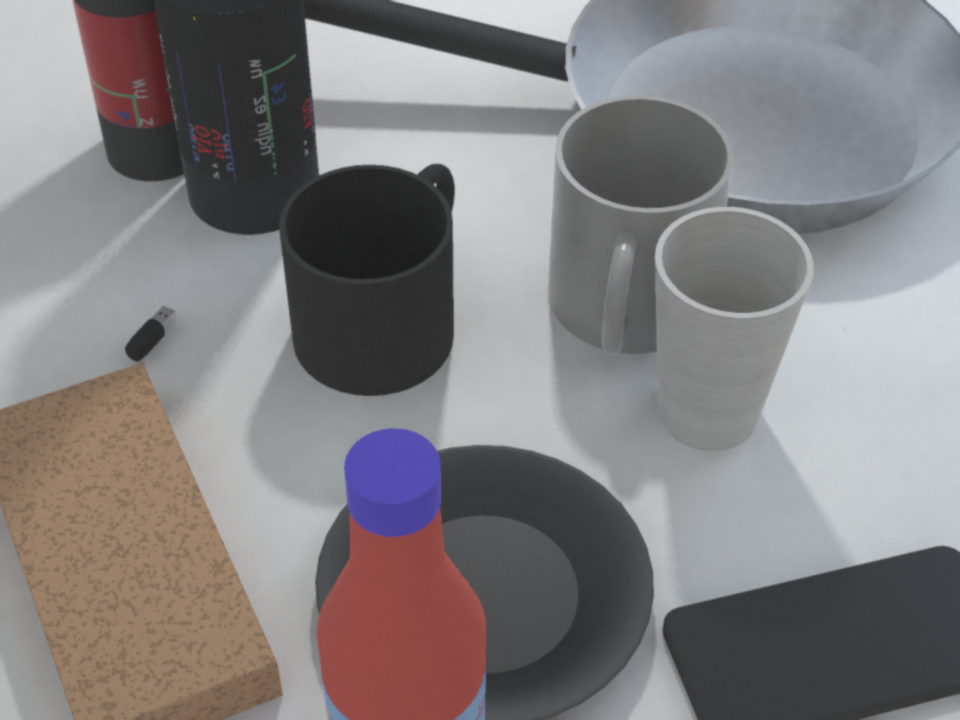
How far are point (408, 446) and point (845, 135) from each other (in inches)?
21.06

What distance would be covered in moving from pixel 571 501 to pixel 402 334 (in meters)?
0.118

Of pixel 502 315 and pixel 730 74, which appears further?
pixel 730 74

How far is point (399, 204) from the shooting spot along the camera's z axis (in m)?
0.830

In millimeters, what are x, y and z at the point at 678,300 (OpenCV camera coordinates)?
(89, -27, 721)

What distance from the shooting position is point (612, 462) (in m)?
0.794

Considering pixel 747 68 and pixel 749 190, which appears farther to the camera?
pixel 747 68

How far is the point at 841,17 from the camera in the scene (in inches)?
39.72

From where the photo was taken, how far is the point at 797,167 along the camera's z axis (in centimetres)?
93.5

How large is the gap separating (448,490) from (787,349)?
0.671 feet

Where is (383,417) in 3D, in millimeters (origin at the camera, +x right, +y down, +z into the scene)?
(-49, 29, 812)

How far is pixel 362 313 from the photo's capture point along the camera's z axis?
2.545 ft

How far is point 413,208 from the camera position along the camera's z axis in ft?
2.713

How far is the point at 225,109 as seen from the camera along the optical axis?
2.734ft

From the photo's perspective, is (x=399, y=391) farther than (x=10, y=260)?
No

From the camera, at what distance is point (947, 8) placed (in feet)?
3.432

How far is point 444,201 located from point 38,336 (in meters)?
0.231
